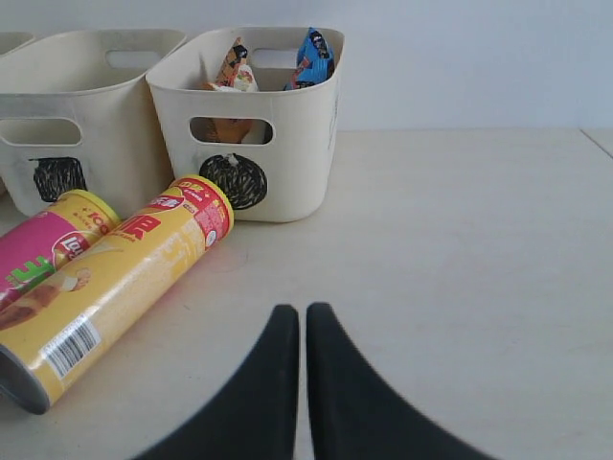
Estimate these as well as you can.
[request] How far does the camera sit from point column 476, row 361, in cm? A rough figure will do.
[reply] approximately 34 cm
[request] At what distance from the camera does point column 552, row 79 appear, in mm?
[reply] approximately 632 mm
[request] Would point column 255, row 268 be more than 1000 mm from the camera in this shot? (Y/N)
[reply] N
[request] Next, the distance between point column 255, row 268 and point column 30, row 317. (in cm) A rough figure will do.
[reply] approximately 19 cm
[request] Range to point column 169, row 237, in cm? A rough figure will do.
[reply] approximately 37 cm
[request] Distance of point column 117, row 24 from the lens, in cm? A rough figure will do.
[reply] approximately 63 cm
